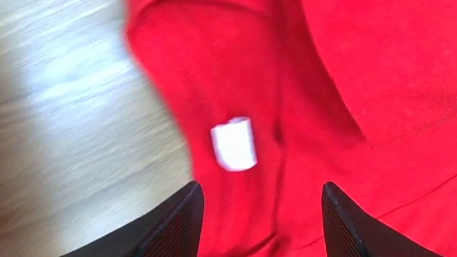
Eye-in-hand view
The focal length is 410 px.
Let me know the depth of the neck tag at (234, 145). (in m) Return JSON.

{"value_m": 0.206}

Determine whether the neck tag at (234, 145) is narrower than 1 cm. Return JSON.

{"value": false}

